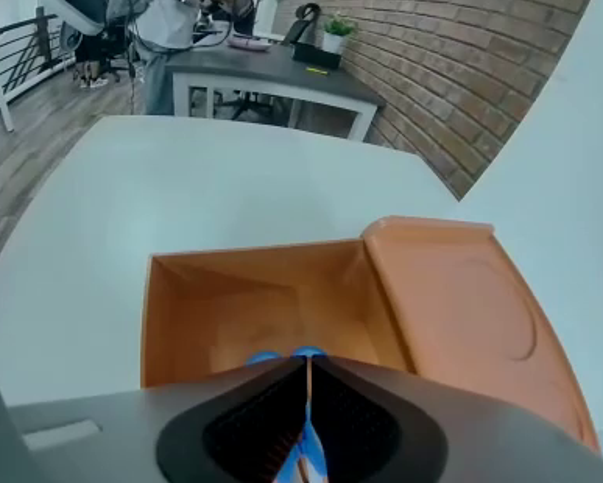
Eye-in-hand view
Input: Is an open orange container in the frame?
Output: Yes.
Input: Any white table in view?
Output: Yes.
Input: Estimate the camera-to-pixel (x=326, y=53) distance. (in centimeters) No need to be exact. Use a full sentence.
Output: The distance between the lens and pixel (x=326, y=53) is 99 centimetres.
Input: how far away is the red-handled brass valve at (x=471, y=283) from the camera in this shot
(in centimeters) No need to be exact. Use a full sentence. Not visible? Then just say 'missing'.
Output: missing
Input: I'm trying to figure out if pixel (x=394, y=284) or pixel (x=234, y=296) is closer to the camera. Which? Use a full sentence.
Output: Looking at pixel (x=394, y=284) and pixel (x=234, y=296), the camera sits closer to pixel (x=394, y=284).
